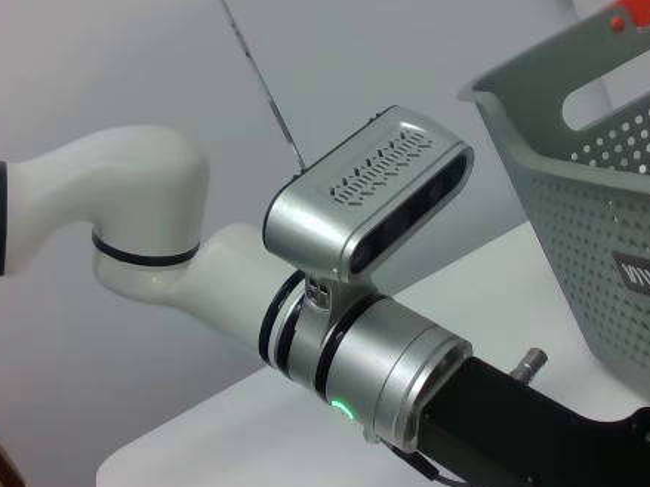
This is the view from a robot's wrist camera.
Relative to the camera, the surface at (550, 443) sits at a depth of fifteen inches.
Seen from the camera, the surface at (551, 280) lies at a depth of twenty-eight inches.
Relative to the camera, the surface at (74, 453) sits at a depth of thirty-six inches.
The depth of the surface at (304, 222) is fifteen inches.
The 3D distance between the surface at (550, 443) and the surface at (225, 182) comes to twenty-one inches.
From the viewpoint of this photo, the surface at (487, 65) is thirty-four inches away.
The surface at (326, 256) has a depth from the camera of fifteen inches.
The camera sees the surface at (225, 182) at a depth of thirty-three inches.
